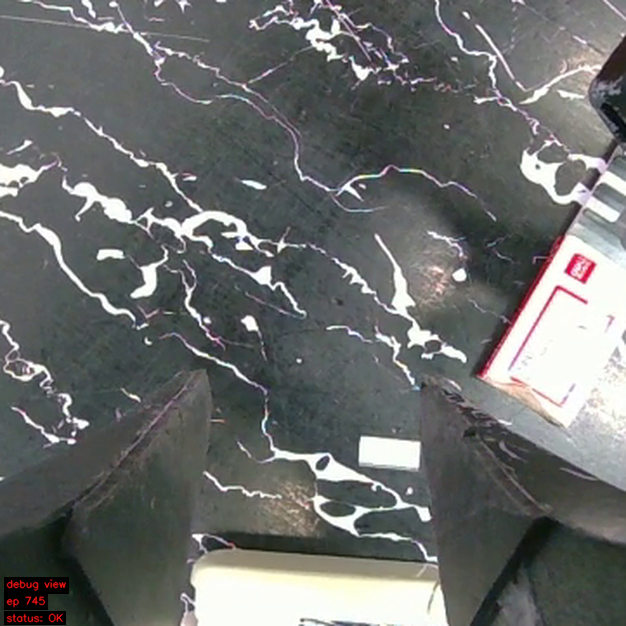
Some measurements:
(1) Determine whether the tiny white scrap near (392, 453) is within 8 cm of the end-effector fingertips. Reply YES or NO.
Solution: NO
